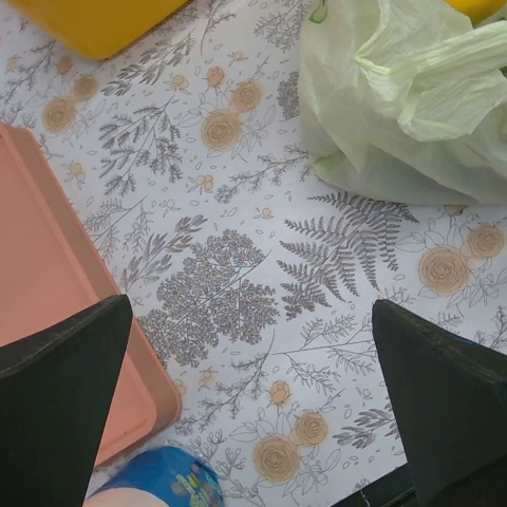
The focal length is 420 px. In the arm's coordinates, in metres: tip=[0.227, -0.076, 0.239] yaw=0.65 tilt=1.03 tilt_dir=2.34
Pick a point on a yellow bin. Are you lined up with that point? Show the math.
Yellow bin: at (96, 29)
Spot straight below the gripper: (300, 312)
Offset right in the picture ≈ -0.181 m
Offset up in the picture ≈ 0.258 m
Picture right, in the arm's axes = (cos(yaw), sin(yaw)) = (cos(0.65), sin(0.65)) = (0.796, 0.605)
Picture up, in the arm's axes = (-sin(yaw), cos(yaw)) = (-0.605, 0.796)
Move = offset right × picture right + offset up × picture up = -0.181 × (0.796, 0.605) + 0.258 × (-0.605, 0.796) = (-0.300, 0.096) m
Target = tip + move = (0.227, -0.076) + (-0.300, 0.096) = (-0.073, 0.020) m
Distance to move = √((-0.300)² + 0.096²) = 0.315 m
Lined up (within 0.02 m)? 0.315 ≥ 0.02, so no
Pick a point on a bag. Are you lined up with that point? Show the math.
Bag: at (413, 116)
Spot straight below the gripper: (300, 312)
Offset right in the picture ≈ 0.068 m
Offset up in the picture ≈ 0.089 m
Picture right, in the arm's axes = (cos(yaw), sin(yaw)) = (cos(0.65), sin(0.65)) = (0.796, 0.605)
Picture up, in the arm's axes = (-sin(yaw), cos(yaw)) = (-0.605, 0.796)
Move = offset right × picture right + offset up × picture up = 0.068 × (0.796, 0.605) + 0.089 × (-0.605, 0.796) = (0.000, 0.112) m
Target = tip + move = (0.227, -0.076) + (0.000, 0.112) = (0.227, 0.036) m
Distance to move = √(0.000² + 0.112²) = 0.112 m
Lined up (within 0.02 m)? 0.112 ≥ 0.02, so no
